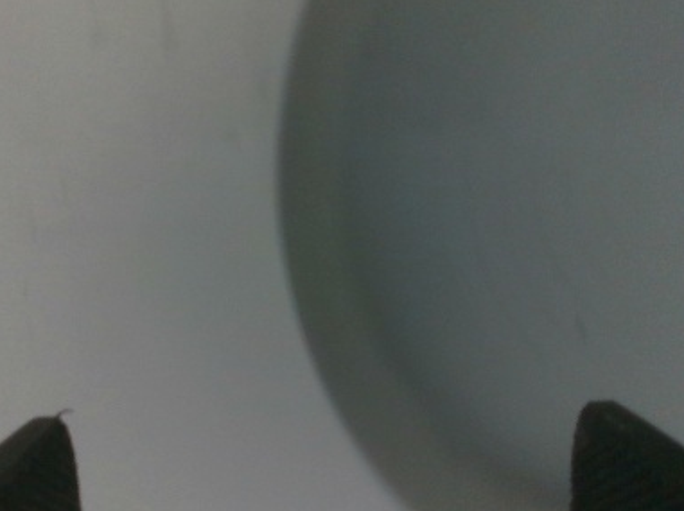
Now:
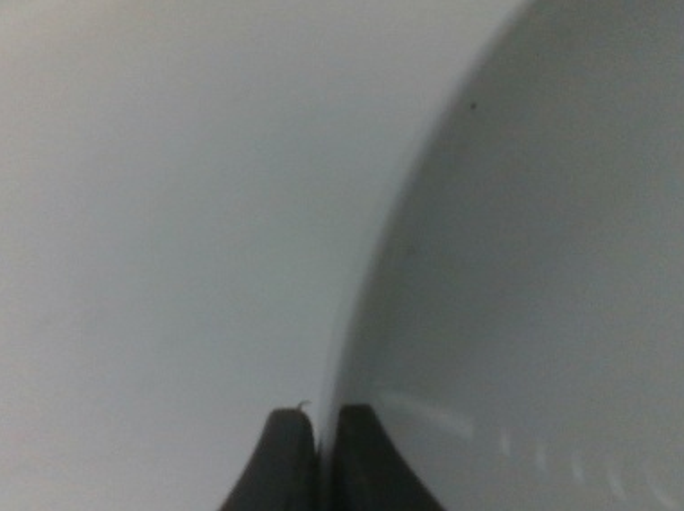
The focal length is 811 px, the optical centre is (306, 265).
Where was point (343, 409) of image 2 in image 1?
on the gripper
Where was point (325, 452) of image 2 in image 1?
on the gripper
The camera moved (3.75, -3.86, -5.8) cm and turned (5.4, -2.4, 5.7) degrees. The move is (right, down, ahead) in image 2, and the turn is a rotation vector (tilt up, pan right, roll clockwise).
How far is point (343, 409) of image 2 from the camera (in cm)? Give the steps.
In image 1: it moves with the camera, so can't triangulate
Depth by eye ≈ 11.7 cm
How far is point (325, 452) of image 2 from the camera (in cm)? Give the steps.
In image 1: it moves with the camera, so can't triangulate
Depth by eye ≈ 11.2 cm
